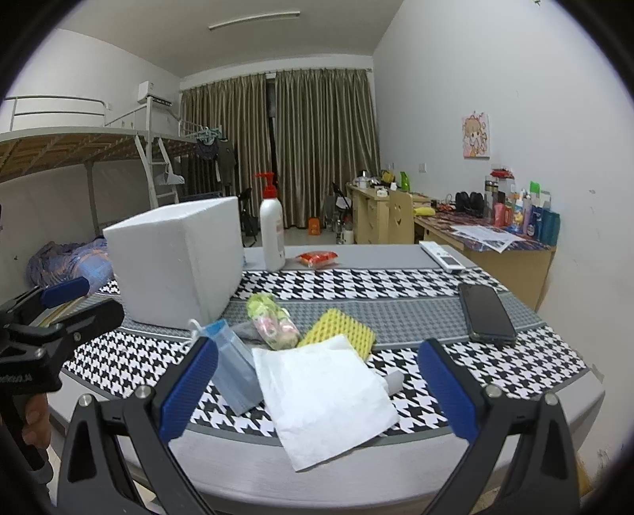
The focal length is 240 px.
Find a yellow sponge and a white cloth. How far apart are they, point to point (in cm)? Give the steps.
Yellow sponge: at (333, 322), depth ≈ 28.0 cm
White cloth: at (327, 403), depth ≈ 18.1 cm
Difference in the image plane ≈ 5.0 cm
Depth difference = 28.0 - 18.1 = 9.9 cm
Straight-line distance = √(difference in the image plane² + depth difference²) = √(5.0² + 9.9²) = 11.1 cm
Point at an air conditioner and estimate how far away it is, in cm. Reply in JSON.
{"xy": [155, 92], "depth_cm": 236.3}
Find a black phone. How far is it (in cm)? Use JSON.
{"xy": [487, 319], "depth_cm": 28.4}
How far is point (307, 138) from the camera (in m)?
3.471
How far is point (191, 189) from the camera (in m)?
3.702
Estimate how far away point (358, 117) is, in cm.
334.2
